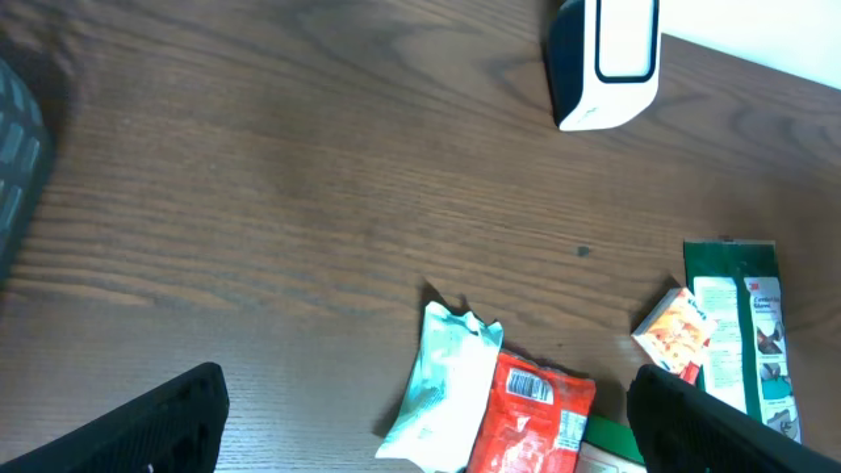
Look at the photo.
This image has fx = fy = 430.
[request] Operator check: the red packet at (542, 400) left or right of TCP? Reply in plain English.
[reply] The lateral correction needed for the red packet at (542, 400) is to the right.
[request] Is it a move to the right to line the TCP up with the green lid?
[reply] yep
[request] How far ahead, along the approach direction, is the red packet at (542, 400) from the gripper fingers? Reply in plain English.
[reply] Depth-wise, along the approach, the red packet at (542, 400) lies in front of the fingers by 0.194 metres.
